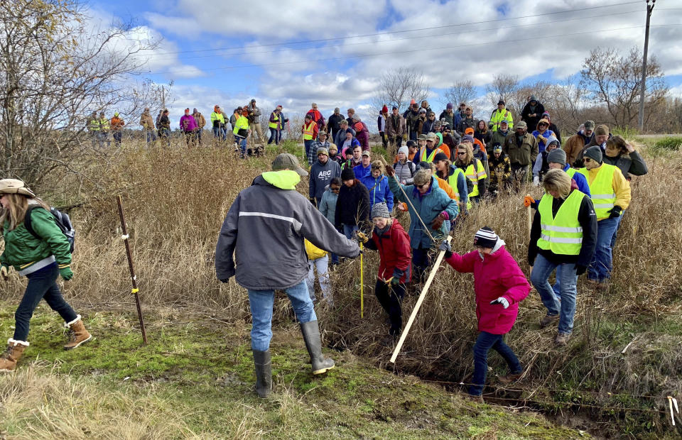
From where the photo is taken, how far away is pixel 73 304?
566cm

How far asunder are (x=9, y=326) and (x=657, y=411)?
21.9 ft

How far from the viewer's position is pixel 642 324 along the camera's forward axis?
4727 millimetres

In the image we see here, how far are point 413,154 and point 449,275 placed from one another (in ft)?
11.8

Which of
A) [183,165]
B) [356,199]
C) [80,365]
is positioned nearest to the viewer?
[80,365]

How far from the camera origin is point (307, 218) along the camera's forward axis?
11.2 ft

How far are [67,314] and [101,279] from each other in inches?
80.6

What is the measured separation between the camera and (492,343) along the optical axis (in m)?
3.96

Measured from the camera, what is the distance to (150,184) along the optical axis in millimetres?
8031

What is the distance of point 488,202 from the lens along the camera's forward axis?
7.61 m

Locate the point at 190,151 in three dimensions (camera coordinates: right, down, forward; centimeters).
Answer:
(-294, -134, 839)

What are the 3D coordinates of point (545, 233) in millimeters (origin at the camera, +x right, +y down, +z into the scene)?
(2080, 141, 4367)

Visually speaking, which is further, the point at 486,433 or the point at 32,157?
the point at 32,157

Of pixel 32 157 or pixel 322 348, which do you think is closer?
pixel 322 348

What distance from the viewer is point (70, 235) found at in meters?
4.13

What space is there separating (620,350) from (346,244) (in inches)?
122

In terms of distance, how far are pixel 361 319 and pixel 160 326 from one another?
2447 millimetres

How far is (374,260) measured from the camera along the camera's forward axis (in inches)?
244

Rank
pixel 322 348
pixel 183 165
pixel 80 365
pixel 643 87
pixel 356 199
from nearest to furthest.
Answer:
pixel 80 365 → pixel 322 348 → pixel 356 199 → pixel 183 165 → pixel 643 87

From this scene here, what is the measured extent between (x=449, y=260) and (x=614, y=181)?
248 cm

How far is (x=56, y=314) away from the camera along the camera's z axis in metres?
5.31

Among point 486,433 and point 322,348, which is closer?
point 486,433

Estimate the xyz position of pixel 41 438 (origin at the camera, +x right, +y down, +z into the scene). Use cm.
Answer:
(-181, 133, 260)
